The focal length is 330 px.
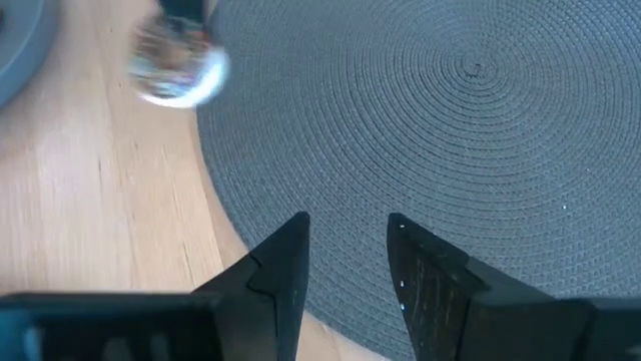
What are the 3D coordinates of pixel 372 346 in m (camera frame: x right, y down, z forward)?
(0.026, 0.085, 0.167)

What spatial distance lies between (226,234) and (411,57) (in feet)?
0.545

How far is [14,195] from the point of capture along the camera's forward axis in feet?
0.637

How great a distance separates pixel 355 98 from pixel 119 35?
175 mm

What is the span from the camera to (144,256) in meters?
0.182

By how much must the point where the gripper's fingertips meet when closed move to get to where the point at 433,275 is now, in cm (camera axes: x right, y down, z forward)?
(1.5, 0.3, -3.6)

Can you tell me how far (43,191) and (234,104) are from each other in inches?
4.99

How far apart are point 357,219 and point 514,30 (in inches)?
6.95

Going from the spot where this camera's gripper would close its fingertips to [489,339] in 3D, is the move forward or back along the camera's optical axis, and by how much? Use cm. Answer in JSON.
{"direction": "back", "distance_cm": 5.5}

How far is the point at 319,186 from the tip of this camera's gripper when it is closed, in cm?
8.6

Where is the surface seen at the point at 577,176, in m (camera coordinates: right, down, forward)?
(0.153, -0.003, 0.192)

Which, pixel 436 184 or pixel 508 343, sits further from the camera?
pixel 436 184

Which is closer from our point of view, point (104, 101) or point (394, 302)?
point (394, 302)

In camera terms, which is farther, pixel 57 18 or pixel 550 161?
pixel 57 18

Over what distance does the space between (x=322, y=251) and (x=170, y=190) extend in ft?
0.321

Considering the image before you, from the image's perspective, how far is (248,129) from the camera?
0.205 m

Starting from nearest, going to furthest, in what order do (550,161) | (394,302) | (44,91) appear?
(394,302)
(550,161)
(44,91)

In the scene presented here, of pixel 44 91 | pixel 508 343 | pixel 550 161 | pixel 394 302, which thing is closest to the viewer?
pixel 508 343

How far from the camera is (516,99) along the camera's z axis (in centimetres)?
20.9

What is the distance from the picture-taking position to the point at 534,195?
18.9 cm

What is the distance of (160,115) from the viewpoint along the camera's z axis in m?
0.209

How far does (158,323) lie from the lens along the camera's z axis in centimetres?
3.4

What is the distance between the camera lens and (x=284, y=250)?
0.077m

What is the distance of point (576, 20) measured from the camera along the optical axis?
228 mm

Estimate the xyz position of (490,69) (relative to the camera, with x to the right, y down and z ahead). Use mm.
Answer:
(113, -75, 216)

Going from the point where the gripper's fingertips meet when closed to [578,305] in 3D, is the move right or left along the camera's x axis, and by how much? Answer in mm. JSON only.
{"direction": "right", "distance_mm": 20}

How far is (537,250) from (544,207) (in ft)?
0.086
